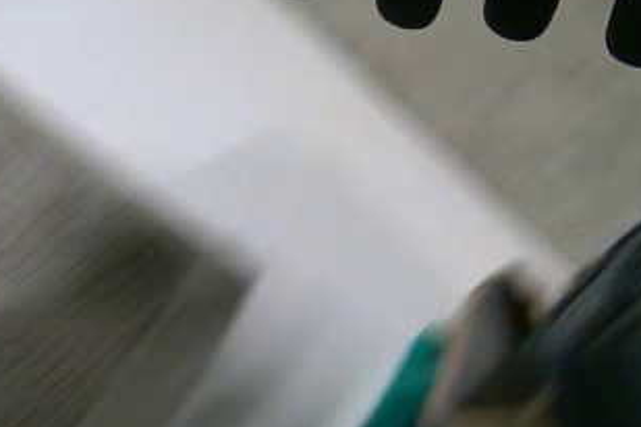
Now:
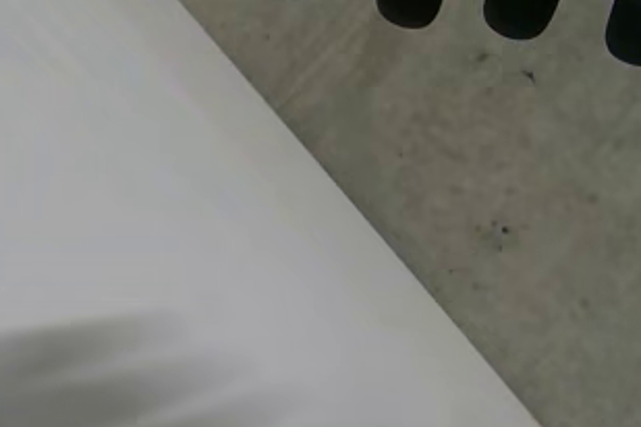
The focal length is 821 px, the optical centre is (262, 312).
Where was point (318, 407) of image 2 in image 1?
[38, 121]
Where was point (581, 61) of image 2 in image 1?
out of view
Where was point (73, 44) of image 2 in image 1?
out of view
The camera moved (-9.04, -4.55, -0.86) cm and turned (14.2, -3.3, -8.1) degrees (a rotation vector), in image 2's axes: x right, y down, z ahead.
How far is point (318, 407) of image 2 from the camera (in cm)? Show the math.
Match in image 1: (38, 121)
Lens distortion: small
Without the rotation = (38, 121) rotated by (-14.2, 3.3, 8.1) degrees = (108, 303)
Parallax in x = 108 - 318 = -210 px
Pixels from centre = 108 - 262 = -154 px
Depth = (focal length * move right - pixels from centre * move ahead) / parallax = (821 * (-9.04) - (-154) * (-0.86)) / (-210) = (-7421.84 - 132.44) / (-210) = -7554.28 / (-210) = 36.0 cm
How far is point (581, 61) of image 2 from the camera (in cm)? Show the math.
Match in image 1: out of view, so can't triangulate
Depth by eye ≈ 60.0 cm
